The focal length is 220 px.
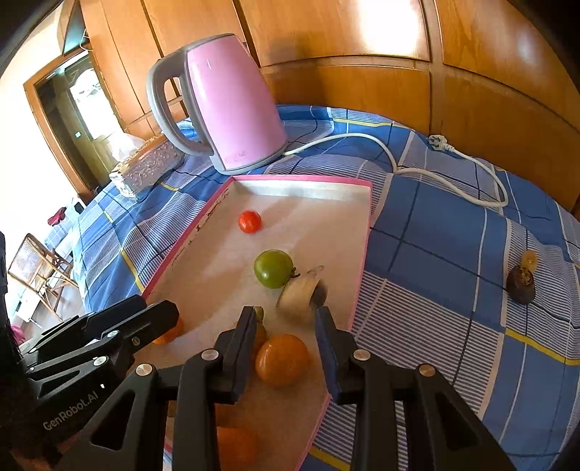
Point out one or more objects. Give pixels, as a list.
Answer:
- doorway (73, 120)
- dark fruit (521, 284)

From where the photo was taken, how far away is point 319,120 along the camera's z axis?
15.91 inches

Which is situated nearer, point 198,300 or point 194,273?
point 198,300

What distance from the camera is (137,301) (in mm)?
147

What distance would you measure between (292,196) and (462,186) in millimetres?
239

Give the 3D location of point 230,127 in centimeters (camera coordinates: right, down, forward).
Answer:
(-8.3, -18.9, 29.1)

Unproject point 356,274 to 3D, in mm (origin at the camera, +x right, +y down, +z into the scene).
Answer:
(62, 19, 188)

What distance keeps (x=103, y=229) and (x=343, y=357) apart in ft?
1.883

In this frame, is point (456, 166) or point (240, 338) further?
point (456, 166)

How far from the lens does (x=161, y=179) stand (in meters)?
0.456

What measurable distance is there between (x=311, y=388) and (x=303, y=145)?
0.371 meters

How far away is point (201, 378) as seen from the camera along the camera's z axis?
63 mm

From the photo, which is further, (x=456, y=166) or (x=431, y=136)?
(x=431, y=136)

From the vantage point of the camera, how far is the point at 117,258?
30.5 cm

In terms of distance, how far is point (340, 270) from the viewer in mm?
194

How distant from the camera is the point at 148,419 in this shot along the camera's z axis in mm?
44

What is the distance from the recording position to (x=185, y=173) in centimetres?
43.1

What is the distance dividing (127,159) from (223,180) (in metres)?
0.276
